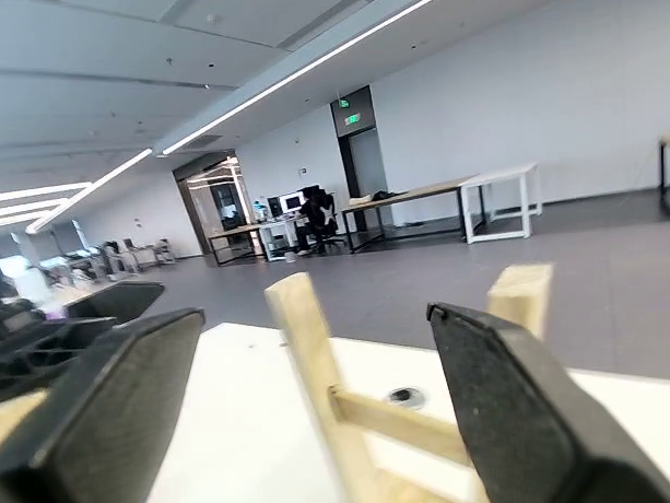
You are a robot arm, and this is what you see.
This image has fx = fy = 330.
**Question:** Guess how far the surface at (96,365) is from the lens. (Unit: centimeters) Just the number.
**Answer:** 6.0

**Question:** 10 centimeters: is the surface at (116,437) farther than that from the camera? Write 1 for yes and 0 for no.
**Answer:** 0

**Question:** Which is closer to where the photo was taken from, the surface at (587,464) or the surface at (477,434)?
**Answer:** surface at (587,464)

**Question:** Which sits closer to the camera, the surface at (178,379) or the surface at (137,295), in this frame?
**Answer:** surface at (178,379)

